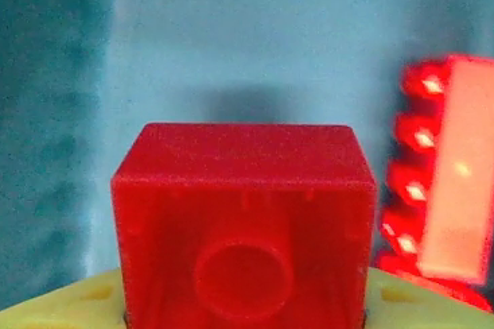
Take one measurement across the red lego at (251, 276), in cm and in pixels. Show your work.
Actual size ≈ 2.9 cm
Edges: (123, 276), (365, 276)
Size in pixels = 365 − 123 = 242 px
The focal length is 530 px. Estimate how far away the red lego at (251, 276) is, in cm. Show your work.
Depth = focal length × actual size / size in pixels = 530 × 2.9 / 242 = 6.4 cm
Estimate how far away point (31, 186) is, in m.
0.152
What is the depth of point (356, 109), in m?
0.180
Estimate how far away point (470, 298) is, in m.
0.160
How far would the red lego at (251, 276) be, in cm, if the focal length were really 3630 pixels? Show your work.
Depth = focal length × actual size / size in pixels = 3630 × 2.9 / 242 = 43.5 cm
